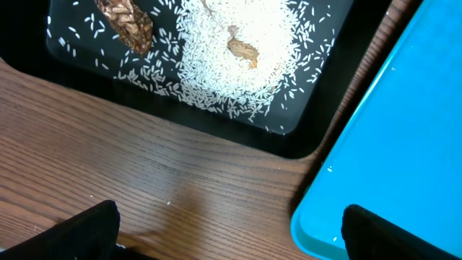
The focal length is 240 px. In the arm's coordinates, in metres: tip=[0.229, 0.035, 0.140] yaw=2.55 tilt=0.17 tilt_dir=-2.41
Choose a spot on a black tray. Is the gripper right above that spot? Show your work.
Black tray: pixel (27, 53)
Going straight down, the gripper lands at: (225, 130)
Gap right in the image ≈ -0.162 m
Gap up in the image ≈ 0.066 m
Image right, in the arm's axes = (cos(yaw), sin(yaw)) = (cos(2.55), sin(2.55)) = (-0.830, 0.558)
Image up, in the arm's axes = (-sin(yaw), cos(yaw)) = (-0.558, -0.830)
Move = gap right × image right + gap up × image up = -0.162 × (-0.830, 0.558) + 0.066 × (-0.558, -0.830) = (0.098, -0.145) m
New position = tip + move = (0.229, 0.035) + (0.098, -0.145) = (0.327, -0.110) m
Distance to move = √(0.098² + (-0.145)²) = 0.175 m
Lined up (within 0.02 m)? 0.175 ≥ 0.02, so no
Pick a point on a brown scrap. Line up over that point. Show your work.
Brown scrap: pixel (131, 22)
Going straight down, the gripper lands at: (225, 130)
Gap right in the image ≈ -0.074 m
Gap up in the image ≈ 0.089 m
Image right, in the arm's axes = (cos(yaw), sin(yaw)) = (cos(2.55), sin(2.55)) = (-0.830, 0.558)
Image up, in the arm's axes = (-sin(yaw), cos(yaw)) = (-0.558, -0.830)
Move = gap right × image right + gap up × image up = -0.074 × (-0.830, 0.558) + 0.089 × (-0.558, -0.830) = (0.012, -0.115) m
New position = tip + move = (0.229, 0.035) + (0.012, -0.115) = (0.241, -0.080) m
Distance to move = √(0.012² + (-0.115)²) = 0.116 m
Lined up before moving (within 0.02 m)? 0.116 ≥ 0.02, so no
